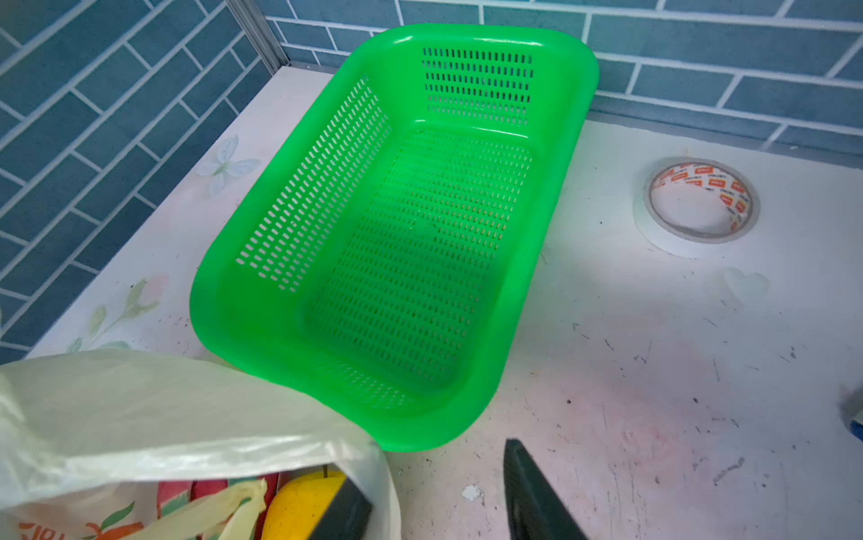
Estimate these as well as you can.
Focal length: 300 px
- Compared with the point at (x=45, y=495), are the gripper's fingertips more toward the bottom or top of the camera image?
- top
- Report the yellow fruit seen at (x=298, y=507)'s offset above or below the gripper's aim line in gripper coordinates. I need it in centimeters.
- down 13.4 cm
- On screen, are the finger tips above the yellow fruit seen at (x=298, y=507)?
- yes
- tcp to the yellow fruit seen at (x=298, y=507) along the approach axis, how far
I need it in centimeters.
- 6.0 cm
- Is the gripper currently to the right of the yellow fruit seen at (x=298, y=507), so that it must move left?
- yes
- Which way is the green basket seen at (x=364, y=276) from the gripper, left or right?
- left
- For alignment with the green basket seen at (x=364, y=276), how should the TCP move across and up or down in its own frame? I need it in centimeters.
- left 7.9 cm and down 5.9 cm
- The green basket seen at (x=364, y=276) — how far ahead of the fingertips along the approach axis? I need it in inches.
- 9.6 in
